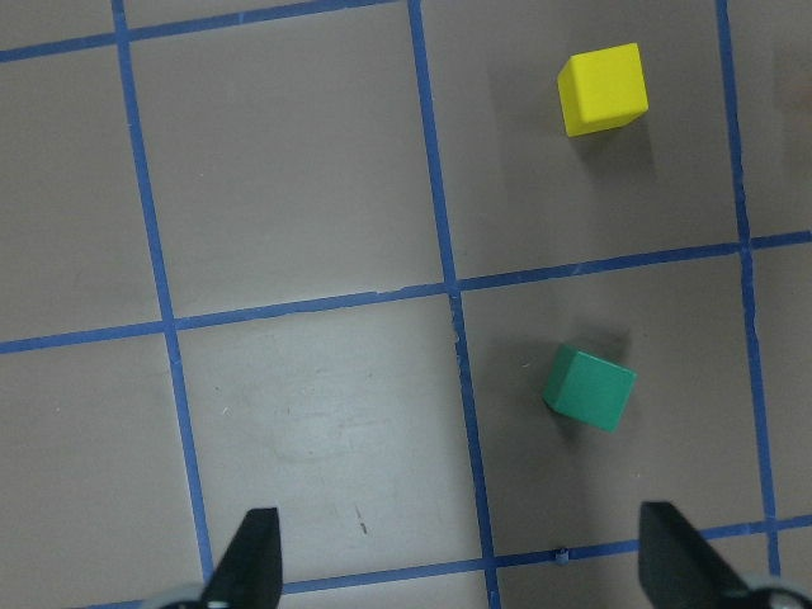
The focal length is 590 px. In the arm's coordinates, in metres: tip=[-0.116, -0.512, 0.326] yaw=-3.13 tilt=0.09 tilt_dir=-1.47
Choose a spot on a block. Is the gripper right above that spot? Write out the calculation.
Block: pixel (602, 83)
Spot straight below the gripper: (431, 368)
Gap right in the picture ≈ 0.126 m
Gap up in the picture ≈ 0.213 m
Picture right, in the arm's axes = (cos(yaw), sin(yaw)) = (cos(-3.13), sin(-3.13)) = (-1.000, -0.012)
Picture up, in the arm's axes = (-sin(yaw), cos(yaw)) = (0.012, -1.000)
Move = gap right × picture right + gap up × picture up = 0.126 × (-1.000, -0.012) + 0.213 × (0.012, -1.000) = (-0.123, -0.215) m
New position = tip + move = (-0.116, -0.512) + (-0.123, -0.215) = (-0.239, -0.727) m
Distance to move = √((-0.123)² + (-0.215)²) = 0.248 m
Lined up (within 0.02 m)? 0.248 ≥ 0.02, so no
